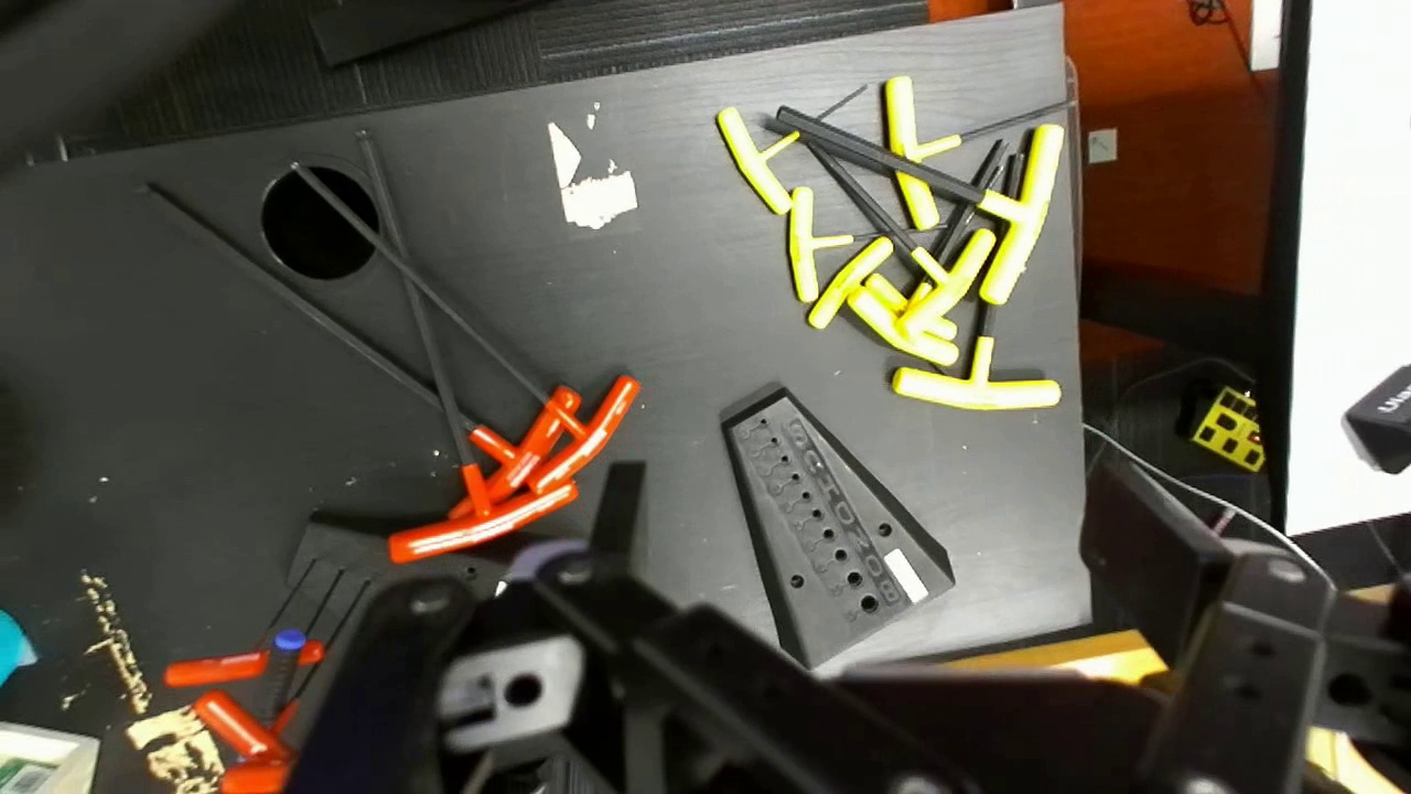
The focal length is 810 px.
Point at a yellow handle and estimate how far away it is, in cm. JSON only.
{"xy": [752, 161], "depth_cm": 55.3}
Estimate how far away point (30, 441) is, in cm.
54.5
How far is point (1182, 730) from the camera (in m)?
0.076
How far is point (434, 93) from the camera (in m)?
1.241
